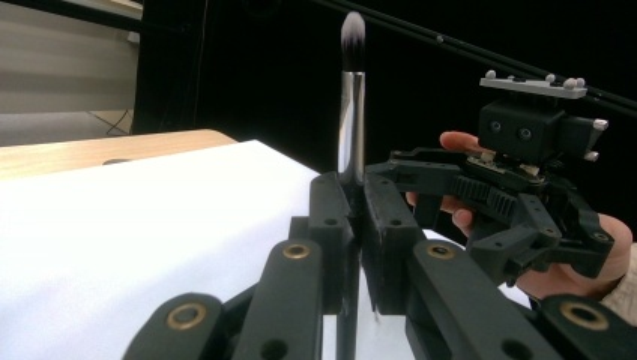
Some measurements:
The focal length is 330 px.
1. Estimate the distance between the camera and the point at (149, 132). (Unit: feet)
4.4
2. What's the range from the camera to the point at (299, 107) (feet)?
4.3
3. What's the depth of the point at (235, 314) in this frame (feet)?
0.2
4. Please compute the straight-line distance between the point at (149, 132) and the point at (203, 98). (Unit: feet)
0.9
